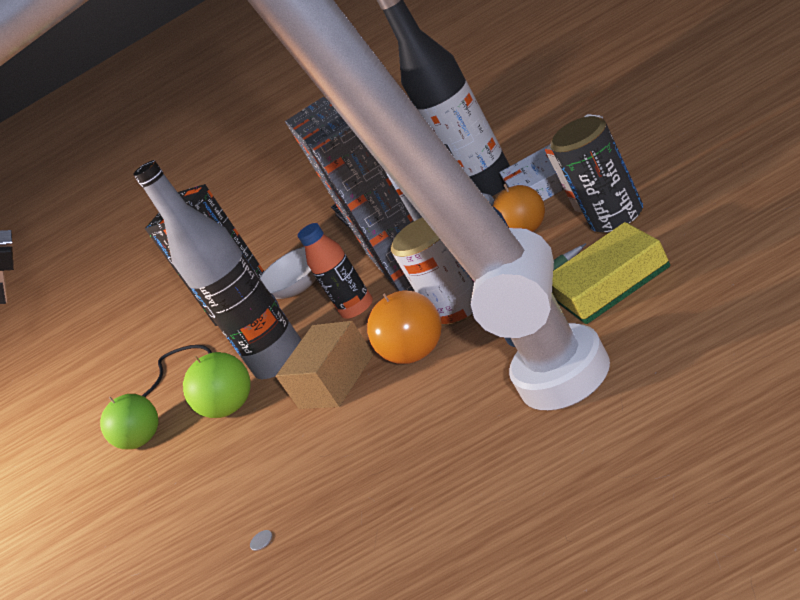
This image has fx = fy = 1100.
How much is the width of the box at (325,365) (meters)? Digits only.
0.11
Report the point-to-point distance between the coin at (261,540) and the bottle at (222,279). Give it in meters. Digits only.
0.34
